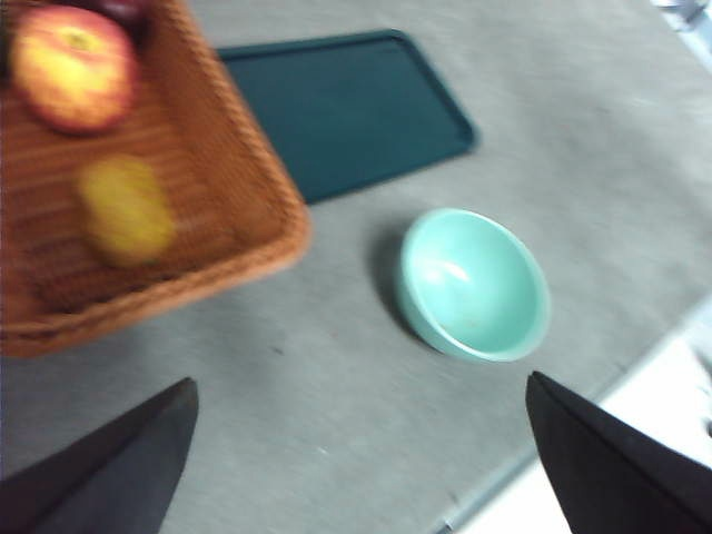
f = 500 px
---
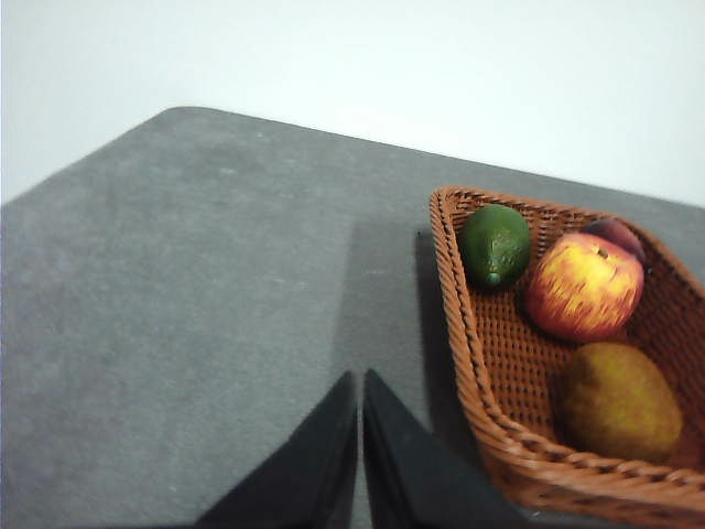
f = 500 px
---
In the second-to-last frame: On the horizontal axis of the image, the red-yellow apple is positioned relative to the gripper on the left.
